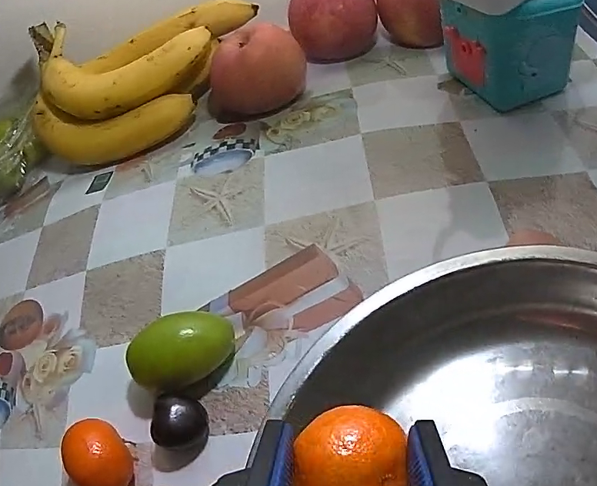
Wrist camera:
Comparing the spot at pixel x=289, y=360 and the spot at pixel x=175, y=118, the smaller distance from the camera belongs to the spot at pixel x=289, y=360.
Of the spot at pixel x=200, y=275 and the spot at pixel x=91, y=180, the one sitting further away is the spot at pixel x=91, y=180.
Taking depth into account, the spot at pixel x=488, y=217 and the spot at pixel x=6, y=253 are 0.38 meters apart.
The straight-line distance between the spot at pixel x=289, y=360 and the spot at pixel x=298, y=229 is 0.08 meters.
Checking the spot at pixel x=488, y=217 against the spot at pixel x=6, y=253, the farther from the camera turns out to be the spot at pixel x=6, y=253.
